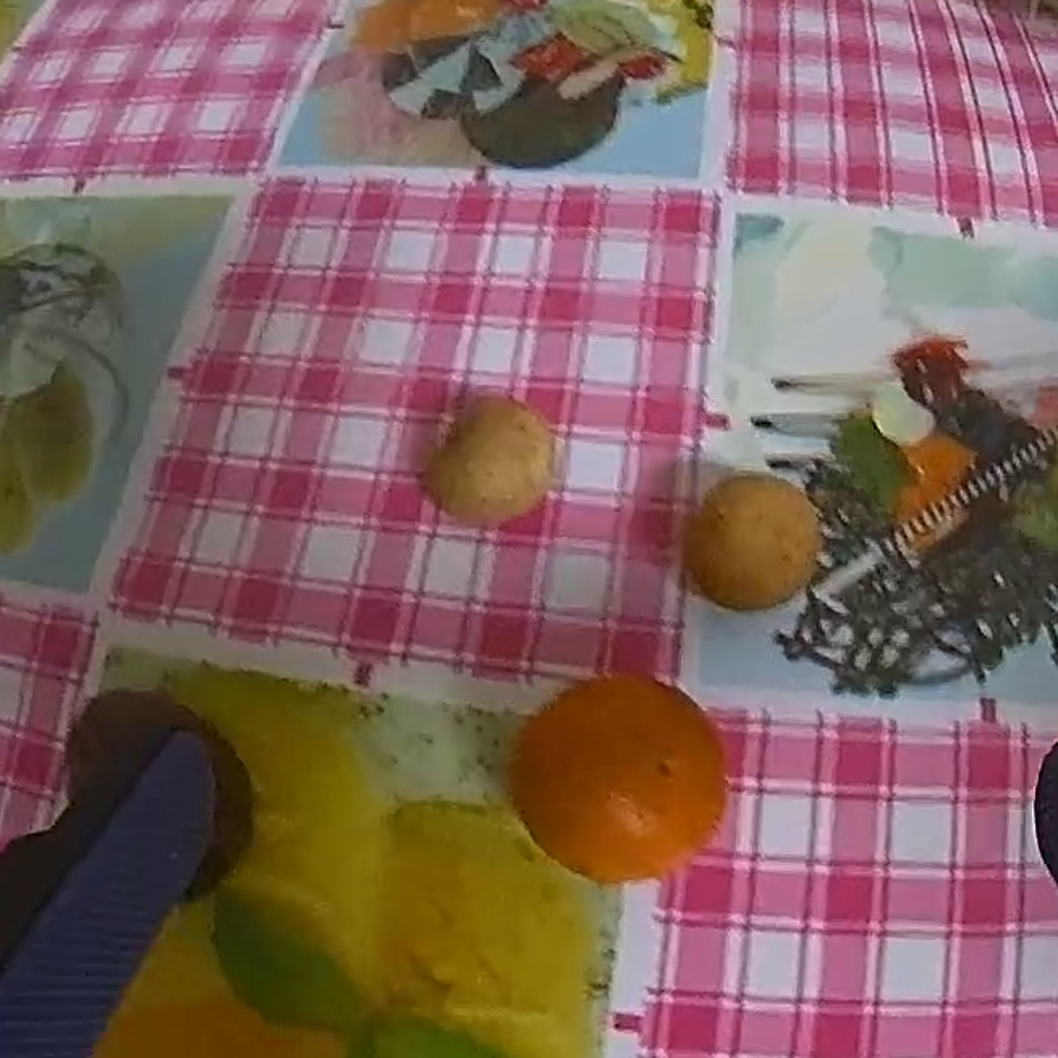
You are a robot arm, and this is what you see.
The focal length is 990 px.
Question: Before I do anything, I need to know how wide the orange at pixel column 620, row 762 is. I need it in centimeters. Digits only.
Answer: 3.5

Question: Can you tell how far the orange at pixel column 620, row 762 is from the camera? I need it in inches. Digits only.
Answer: 6.0

